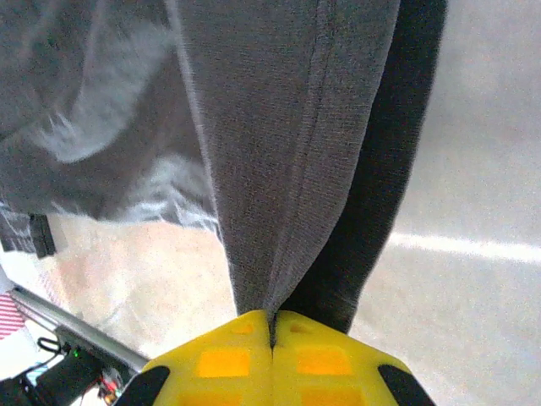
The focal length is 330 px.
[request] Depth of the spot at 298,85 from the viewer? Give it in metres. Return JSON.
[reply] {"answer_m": 0.128}
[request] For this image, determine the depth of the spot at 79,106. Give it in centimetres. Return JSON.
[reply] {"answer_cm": 23.5}
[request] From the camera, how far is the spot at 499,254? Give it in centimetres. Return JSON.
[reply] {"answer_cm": 12.2}
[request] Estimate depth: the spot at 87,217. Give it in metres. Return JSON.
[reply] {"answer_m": 0.314}
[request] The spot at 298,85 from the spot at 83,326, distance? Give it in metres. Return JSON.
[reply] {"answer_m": 0.483}
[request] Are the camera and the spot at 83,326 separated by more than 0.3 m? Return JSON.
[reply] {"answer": true}
